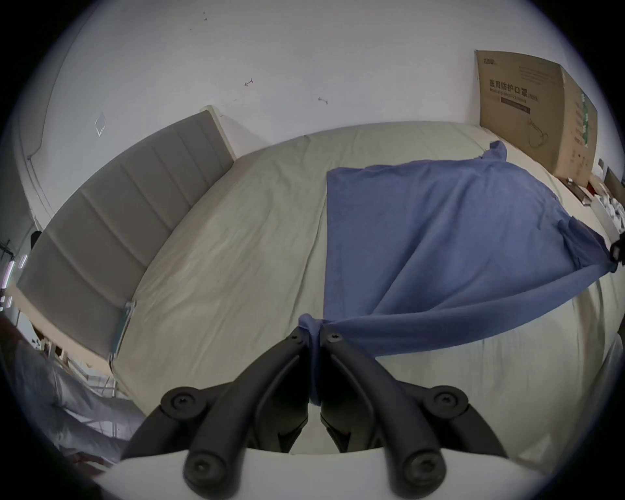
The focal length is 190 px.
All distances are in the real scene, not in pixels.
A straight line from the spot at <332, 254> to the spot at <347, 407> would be 216 mm long.
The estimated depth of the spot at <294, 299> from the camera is 233 mm.
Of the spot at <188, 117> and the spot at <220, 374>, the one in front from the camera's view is the spot at <220, 374>.
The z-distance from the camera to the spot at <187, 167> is 601 mm.
